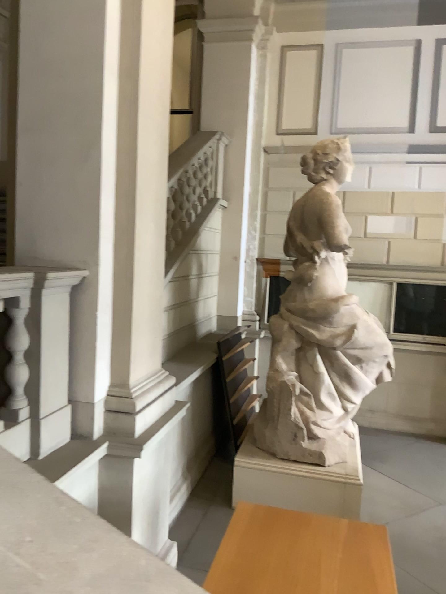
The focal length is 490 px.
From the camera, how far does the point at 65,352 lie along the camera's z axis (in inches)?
113

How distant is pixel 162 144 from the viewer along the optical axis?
10.3ft

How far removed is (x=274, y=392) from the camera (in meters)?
4.88

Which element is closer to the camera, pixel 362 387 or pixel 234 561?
pixel 234 561

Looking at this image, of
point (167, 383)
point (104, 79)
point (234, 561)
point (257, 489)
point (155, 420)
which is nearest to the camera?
point (234, 561)

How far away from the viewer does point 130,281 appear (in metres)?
3.08

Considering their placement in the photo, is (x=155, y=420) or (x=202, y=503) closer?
(x=155, y=420)

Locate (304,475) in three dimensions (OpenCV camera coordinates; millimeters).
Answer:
(757, 1707, 4559)

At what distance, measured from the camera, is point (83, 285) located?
9.65 ft

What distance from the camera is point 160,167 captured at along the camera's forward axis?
122 inches

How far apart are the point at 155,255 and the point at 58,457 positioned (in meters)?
1.32

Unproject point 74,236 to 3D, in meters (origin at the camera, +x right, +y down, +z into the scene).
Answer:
(-0.88, -0.32, 2.94)

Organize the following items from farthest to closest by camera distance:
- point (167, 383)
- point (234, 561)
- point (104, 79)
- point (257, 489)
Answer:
point (257, 489), point (167, 383), point (104, 79), point (234, 561)

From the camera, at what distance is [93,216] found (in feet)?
9.54

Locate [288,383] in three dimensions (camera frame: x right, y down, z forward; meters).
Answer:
(0.64, 0.89, 4.79)

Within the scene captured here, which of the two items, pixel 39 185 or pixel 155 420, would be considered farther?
pixel 155 420

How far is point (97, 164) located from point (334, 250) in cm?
264

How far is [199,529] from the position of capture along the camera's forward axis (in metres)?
4.32

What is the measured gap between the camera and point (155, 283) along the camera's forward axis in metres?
3.21

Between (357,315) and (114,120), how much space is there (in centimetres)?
301

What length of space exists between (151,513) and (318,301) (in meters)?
2.41

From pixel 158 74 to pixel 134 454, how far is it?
7.89 feet

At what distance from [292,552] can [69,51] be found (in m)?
2.93
